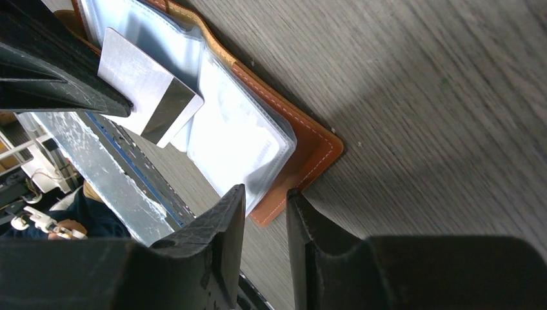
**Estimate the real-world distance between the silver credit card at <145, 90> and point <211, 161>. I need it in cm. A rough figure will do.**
That's roughly 5 cm.

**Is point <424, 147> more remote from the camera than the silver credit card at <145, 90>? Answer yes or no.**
No

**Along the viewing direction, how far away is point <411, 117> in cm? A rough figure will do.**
9 cm, roughly.

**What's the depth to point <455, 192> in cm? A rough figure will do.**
I'd estimate 9 cm.

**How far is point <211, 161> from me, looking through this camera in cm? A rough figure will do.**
Roughly 16 cm.

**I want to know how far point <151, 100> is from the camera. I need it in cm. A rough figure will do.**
Roughly 16 cm from the viewpoint.

